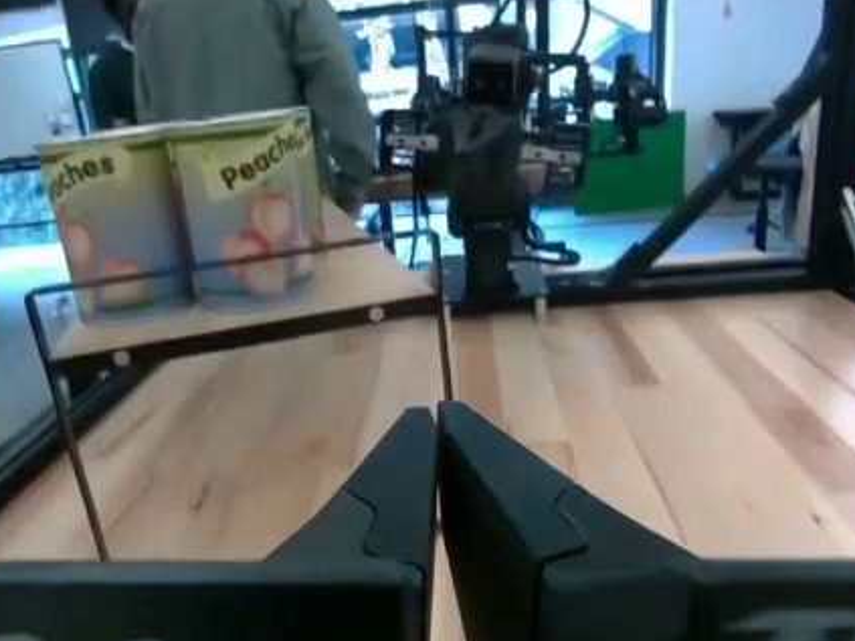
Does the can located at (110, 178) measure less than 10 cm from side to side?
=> yes
